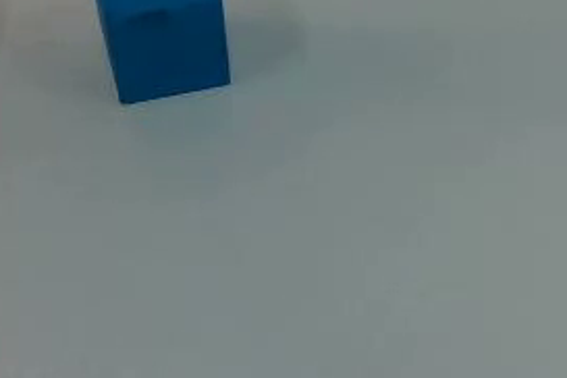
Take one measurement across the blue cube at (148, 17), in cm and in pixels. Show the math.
Actual span ~ 5.0 cm
Opposite edges: (103, 26), (221, 3)
Apparent span = sqrt((221 - 103)**2 + (26 - 3)**2) = 120 px
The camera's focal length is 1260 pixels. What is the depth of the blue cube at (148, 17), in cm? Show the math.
Depth = focal length * actual span / apparent span = 1260 * 5.0 / 120 = 52.5 cm
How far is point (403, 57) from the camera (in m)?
0.578
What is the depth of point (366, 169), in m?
0.533
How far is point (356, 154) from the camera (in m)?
0.538
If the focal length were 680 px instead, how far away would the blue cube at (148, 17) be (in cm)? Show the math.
Depth = focal length * actual span / apparent span = 680 * 5.0 / 120 = 28.3 cm
